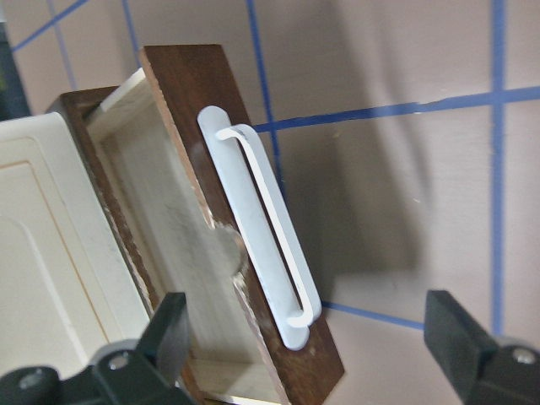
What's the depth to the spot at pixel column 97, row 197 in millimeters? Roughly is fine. 344 mm
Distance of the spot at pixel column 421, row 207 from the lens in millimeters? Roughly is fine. 385 mm
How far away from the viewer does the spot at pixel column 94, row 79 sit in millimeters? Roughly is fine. 670 mm
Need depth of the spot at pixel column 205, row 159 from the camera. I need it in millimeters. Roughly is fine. 285 mm
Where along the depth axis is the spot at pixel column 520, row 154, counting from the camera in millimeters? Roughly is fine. 317 mm
